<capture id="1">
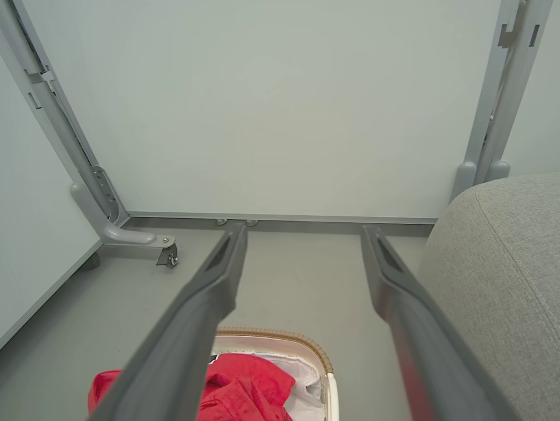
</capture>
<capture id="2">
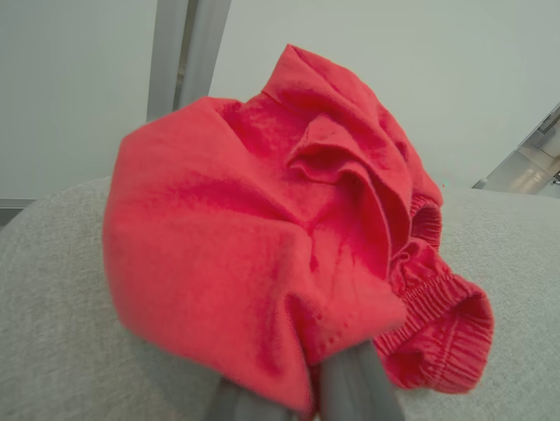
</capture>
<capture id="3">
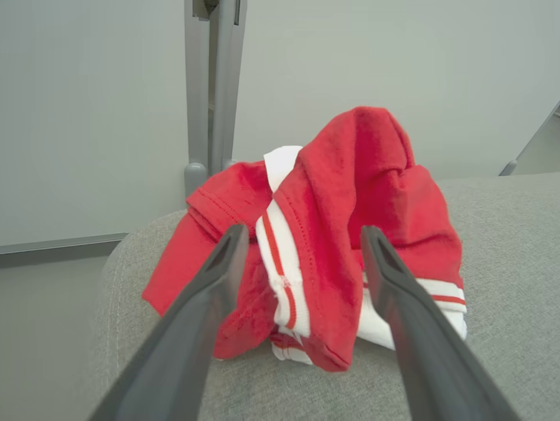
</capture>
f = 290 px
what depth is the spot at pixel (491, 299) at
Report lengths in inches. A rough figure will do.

9 inches

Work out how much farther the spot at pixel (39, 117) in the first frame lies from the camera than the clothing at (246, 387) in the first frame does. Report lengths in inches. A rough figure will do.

13 inches

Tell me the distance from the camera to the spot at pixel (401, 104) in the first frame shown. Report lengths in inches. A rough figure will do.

24 inches

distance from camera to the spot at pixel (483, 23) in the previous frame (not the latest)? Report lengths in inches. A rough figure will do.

20 inches

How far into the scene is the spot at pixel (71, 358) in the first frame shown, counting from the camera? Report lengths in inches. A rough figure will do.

25 inches

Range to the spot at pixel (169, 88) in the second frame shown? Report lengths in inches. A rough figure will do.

17 inches

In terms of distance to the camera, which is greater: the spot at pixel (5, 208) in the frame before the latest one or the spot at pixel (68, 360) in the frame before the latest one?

The spot at pixel (5, 208) in the frame before the latest one

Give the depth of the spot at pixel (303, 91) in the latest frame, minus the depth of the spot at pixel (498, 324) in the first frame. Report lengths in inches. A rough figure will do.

12 inches

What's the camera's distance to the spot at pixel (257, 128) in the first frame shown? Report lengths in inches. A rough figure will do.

28 inches

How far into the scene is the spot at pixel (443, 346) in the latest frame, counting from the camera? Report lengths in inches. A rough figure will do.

2 inches

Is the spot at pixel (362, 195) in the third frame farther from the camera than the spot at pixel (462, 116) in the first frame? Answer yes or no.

No

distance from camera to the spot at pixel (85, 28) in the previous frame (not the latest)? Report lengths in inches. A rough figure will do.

14 inches

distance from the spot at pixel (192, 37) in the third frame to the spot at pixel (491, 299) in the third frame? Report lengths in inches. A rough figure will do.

20 inches

